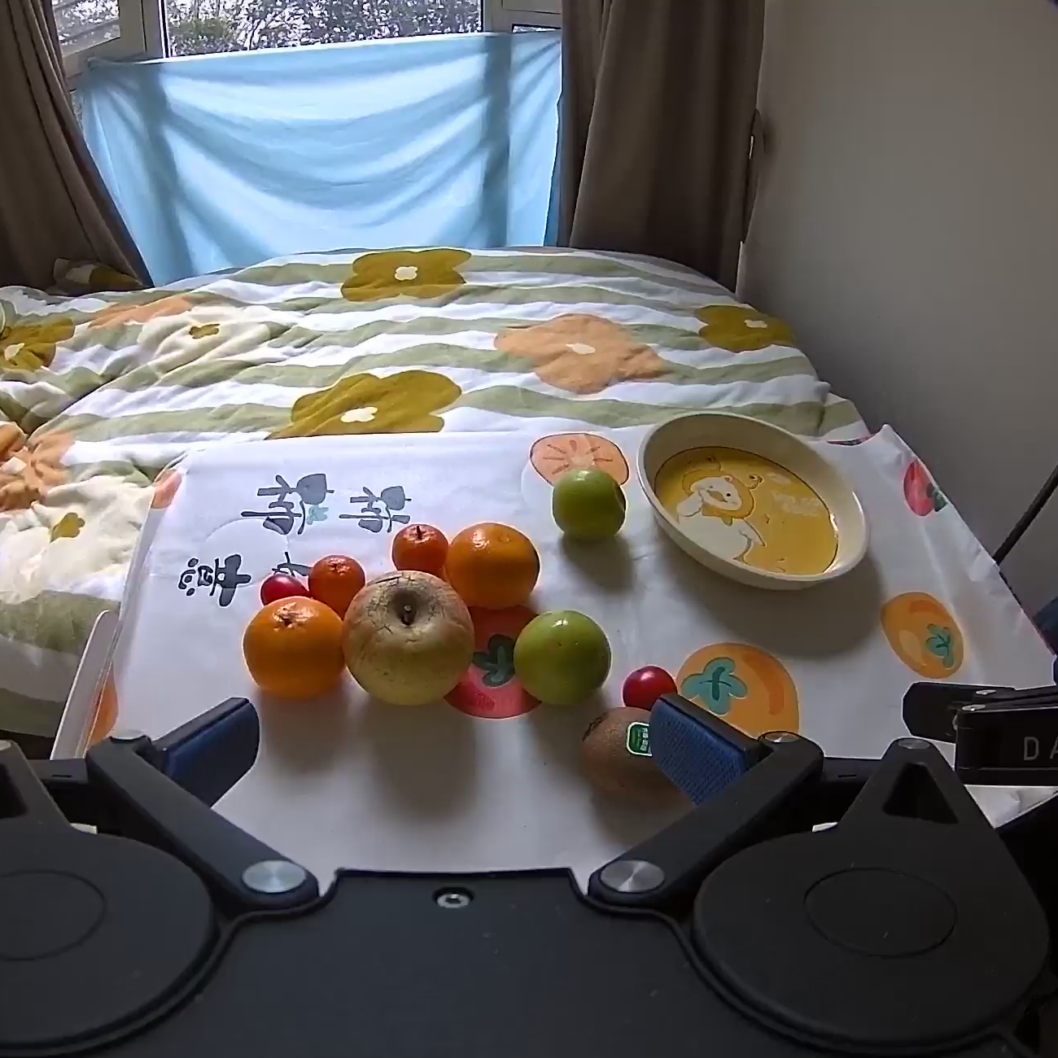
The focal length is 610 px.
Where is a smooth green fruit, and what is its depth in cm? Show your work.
Position in the image: (561, 652)
Edges: (527, 691), (595, 623)
Span in pixels = √((595 - 527)² + (691 - 623)²) = 96 px
True span ≈ 5.2 cm
Distance = focal length × true span / span in pixels = 610 × 5.2 / 96 = 33.0 cm
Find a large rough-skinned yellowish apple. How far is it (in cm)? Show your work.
Position in the image: (407, 630)
Edges: (408, 570), (408, 704)
Span in pixels = 704 - 570 = 134 px
True span ≈ 7.2 cm
Distance = focal length × true span / span in pixels = 610 × 7.2 / 134 = 32.8 cm
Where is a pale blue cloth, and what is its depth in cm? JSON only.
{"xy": [421, 141], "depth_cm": 134.9}
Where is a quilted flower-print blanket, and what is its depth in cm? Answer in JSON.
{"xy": [37, 413], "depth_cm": 90.3}
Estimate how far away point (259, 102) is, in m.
1.197
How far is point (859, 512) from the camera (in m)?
0.412
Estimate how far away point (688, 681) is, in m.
0.353
